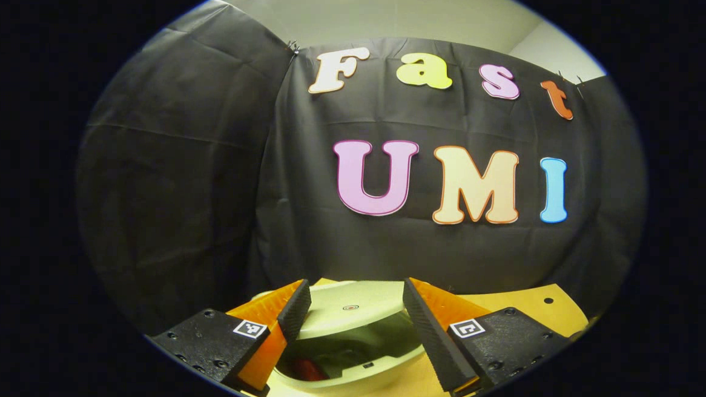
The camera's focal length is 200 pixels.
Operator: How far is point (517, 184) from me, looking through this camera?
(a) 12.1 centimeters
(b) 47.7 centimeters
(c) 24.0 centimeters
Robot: b
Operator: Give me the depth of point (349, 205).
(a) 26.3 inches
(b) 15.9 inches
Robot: a
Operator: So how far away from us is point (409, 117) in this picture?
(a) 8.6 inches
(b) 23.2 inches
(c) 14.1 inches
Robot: b
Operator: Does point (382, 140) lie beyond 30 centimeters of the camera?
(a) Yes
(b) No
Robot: a
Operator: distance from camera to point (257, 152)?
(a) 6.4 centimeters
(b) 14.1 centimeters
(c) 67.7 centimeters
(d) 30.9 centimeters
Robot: c
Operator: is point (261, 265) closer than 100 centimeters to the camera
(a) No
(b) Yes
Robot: b
